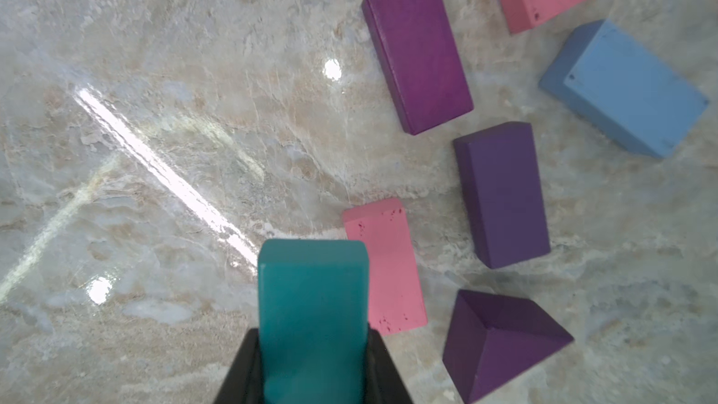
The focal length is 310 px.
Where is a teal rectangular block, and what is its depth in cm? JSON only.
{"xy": [313, 273], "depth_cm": 8.0}
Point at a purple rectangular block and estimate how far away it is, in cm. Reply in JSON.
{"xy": [404, 8], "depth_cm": 12.8}
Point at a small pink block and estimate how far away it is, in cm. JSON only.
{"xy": [377, 223], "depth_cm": 14.7}
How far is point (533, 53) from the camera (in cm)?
14.5
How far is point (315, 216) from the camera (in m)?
0.161
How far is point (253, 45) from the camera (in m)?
0.145
